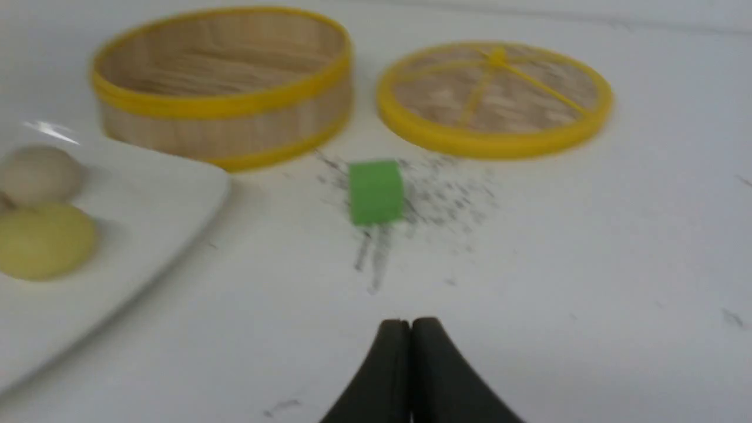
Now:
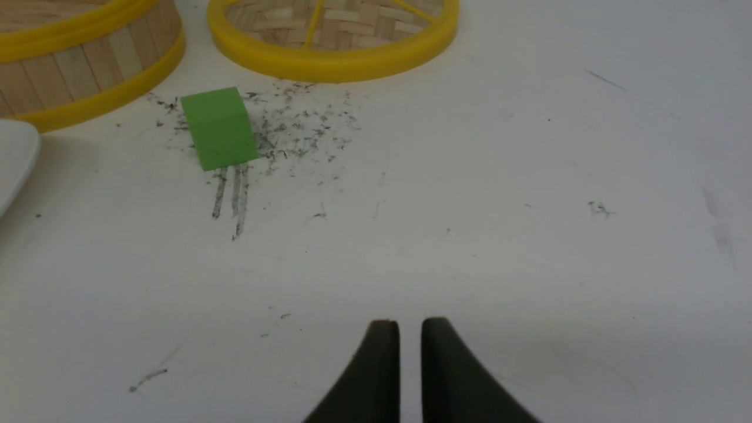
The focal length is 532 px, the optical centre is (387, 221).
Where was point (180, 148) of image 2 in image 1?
[334, 203]
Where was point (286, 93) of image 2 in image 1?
[434, 164]
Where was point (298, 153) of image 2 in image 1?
[437, 221]
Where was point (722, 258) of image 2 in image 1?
out of view
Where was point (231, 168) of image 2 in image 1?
[376, 227]
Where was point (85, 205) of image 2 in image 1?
[254, 241]
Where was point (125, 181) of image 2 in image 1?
[288, 226]
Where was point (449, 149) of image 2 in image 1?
[585, 239]
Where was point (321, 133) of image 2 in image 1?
[461, 205]
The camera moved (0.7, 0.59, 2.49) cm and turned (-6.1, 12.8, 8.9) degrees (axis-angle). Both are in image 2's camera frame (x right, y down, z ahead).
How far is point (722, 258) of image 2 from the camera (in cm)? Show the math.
Match in image 1: out of view, so can't triangulate
Depth ≈ 29.1 cm
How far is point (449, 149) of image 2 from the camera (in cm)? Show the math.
Match in image 1: (585, 239)
Lens distortion: small
Without the rotation = (585, 239) rotated by (6.1, -12.8, -8.9) degrees = (455, 162)
Disparity in y = 162 - 149 = 13 px
Pixels from centre = 162 - 221 = -59 px
Depth = (focal length × move down - pixels from centre × move ahead) / disparity = (532 × 0.59 - (-59) × 2.49) / 13 = (313.88 - (-146.91)) / 13 = 460.79 / 13 = 35.4 cm
